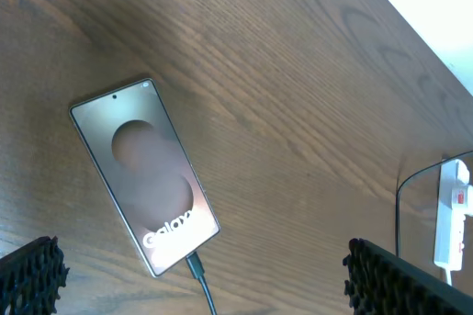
fingertip-to-phone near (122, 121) distance	18cm
